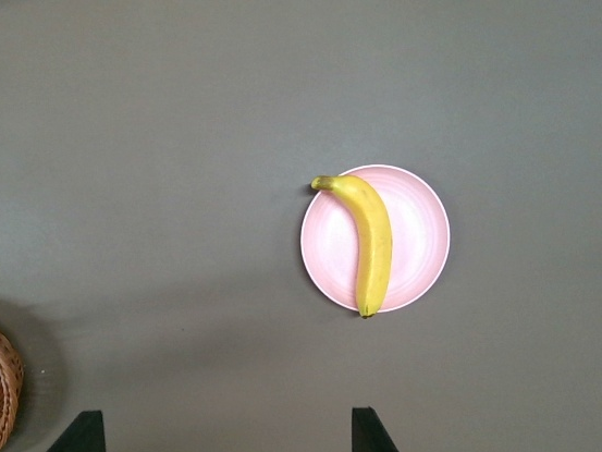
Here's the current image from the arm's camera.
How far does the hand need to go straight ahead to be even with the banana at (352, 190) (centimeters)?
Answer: 38.6 cm.
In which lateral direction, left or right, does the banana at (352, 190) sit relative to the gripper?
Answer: Right.
